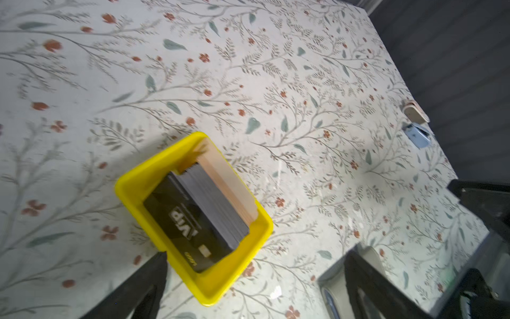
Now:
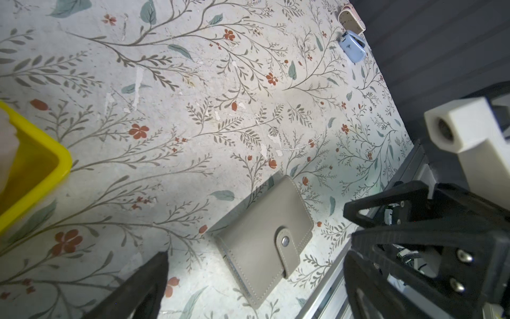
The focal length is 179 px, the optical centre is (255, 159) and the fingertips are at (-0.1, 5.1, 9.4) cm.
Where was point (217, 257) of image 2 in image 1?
[321, 302]
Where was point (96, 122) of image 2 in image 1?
[261, 195]
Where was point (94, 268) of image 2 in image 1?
[259, 290]
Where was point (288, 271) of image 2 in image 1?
out of view
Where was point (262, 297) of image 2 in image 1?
out of view
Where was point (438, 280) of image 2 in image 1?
out of view
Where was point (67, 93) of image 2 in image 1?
[250, 177]
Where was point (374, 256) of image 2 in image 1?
out of view
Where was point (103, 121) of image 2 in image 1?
[264, 195]
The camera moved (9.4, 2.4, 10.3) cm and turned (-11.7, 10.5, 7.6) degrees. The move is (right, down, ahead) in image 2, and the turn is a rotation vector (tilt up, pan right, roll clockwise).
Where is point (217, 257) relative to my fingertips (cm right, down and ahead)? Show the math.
Same point in image 1: (321, 302)
Lens distortion: small
Without the rotation = (321, 302) rotated by (11.7, -10.5, -7.6) degrees = (293, 239)
Shift in x = 293 − 217 = 76 px
Pixels from centre = 293 − 255 = 38 px
Depth = (focal length × move right − pixels from centre × move ahead) / shift = (179 × 9.4 − 38 × 10.3) / 76 = (1682.6 − 391.4) / 76 = 1291.2 / 76 = 17.0 cm
Right of the camera ≈ -3.6 cm
Down from the camera ≈ 8.7 cm
Offset = (right, down, depth) − fingertips = (-3.6, 8.7, 17.0) − (-0.1, 5.1, 9.4) = (-3.5, 3.6, 7.6) cm
Would the fingertips close on that exact spot? no
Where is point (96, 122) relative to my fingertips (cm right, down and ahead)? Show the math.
Same point in image 1: (261, 195)
Lens distortion: small
Without the rotation = (261, 195) rotated by (11.7, -10.5, -7.6) degrees = (230, 159)
Shift in x = 230 − 96 = 134 px
Pixels from centre = 230 − 255 = -25 px
Depth = (focal length × move right − pixels from centre × move ahead) / shift = (179 × 9.4 − (-25) × 10.3) / 134 = (1682.6 − (-257.5)) / 134 = 1940.1 / 134 = 14.5 cm
Right of the camera ≈ -12.9 cm
Down from the camera ≈ -2.8 cm
Offset = (right, down, depth) − fingertips = (-12.9, -2.8, 14.5) − (-0.1, 5.1, 9.4) = (-12.8, -7.9, 5.1) cm
Would the fingertips close on that exact spot? no
